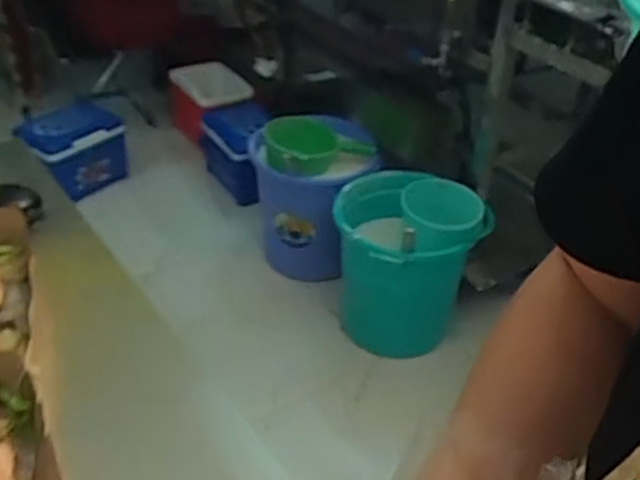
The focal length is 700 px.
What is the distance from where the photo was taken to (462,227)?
151.7cm

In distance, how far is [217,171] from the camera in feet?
7.28

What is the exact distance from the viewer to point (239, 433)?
148.9 centimetres

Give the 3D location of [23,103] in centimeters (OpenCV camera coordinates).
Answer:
(-109.3, -50.3, 263.0)

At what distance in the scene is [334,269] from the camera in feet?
6.09

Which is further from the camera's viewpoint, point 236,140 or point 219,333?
point 236,140

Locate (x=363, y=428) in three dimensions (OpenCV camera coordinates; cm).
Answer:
(9.9, 42.9, 159.6)

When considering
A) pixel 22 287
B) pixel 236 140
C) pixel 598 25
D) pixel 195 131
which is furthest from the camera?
pixel 195 131

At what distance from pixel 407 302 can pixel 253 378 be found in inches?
15.44

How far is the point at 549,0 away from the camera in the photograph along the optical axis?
139.2 cm

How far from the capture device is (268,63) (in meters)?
2.52

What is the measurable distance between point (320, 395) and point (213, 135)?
3.211 ft

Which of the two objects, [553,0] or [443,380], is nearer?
[553,0]

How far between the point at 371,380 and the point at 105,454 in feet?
2.02

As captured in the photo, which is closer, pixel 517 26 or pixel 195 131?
pixel 517 26

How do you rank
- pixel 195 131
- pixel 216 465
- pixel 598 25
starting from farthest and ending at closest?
pixel 195 131
pixel 216 465
pixel 598 25

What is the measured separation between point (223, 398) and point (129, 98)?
1549 mm

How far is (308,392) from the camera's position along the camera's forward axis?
1.61m

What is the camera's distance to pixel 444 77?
175.0cm

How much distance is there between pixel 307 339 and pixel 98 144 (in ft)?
3.15

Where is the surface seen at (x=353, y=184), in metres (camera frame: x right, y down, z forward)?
(0.082, -0.137, 1.738)

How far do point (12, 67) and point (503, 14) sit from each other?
74.16 inches

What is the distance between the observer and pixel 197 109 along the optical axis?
2.46 meters
